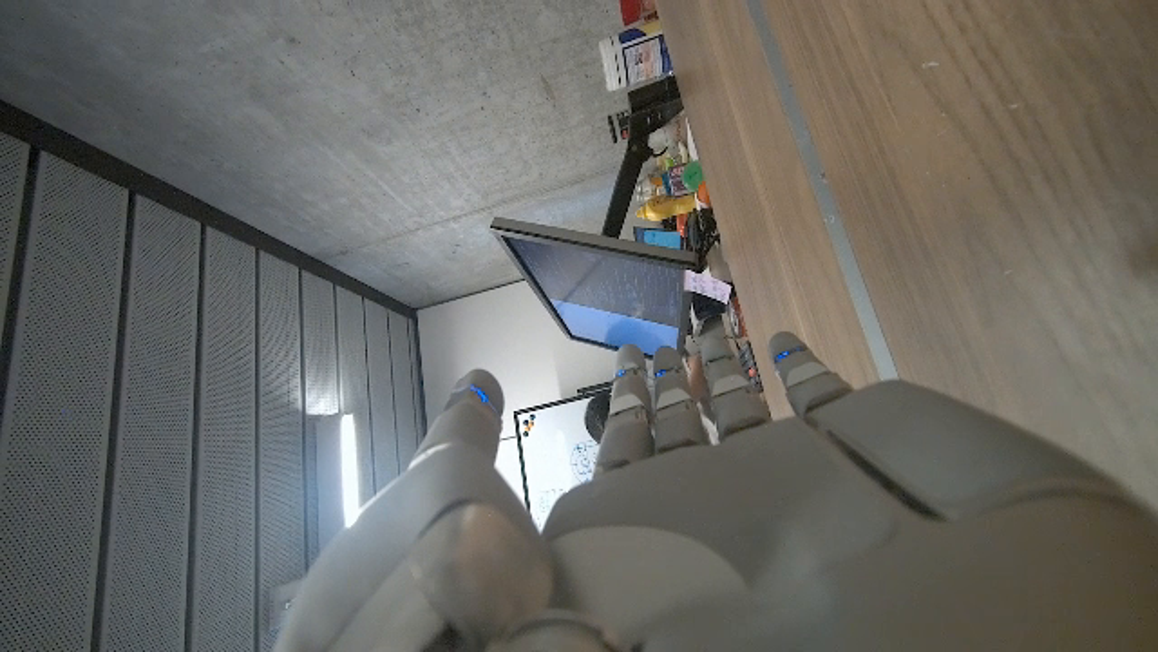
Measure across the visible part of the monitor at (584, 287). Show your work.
Actual size ≈ 36.1 cm
Edge pixels: (523, 276), (688, 307)
Size in pixels = √((688 − 523)² + (307 − 276)²) = 168 px
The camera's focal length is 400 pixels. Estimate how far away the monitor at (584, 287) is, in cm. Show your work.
Distance from the camera = focal length × actual size / size in pixels = 400 × 36.1 / 168 = 86.0 cm
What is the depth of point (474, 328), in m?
2.55
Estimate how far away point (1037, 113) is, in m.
0.13
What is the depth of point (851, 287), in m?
0.25
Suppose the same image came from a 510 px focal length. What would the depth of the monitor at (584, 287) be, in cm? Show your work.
Distance from the camera = focal length × actual size / size in pixels = 510 × 36.1 / 168 = 109.6 cm
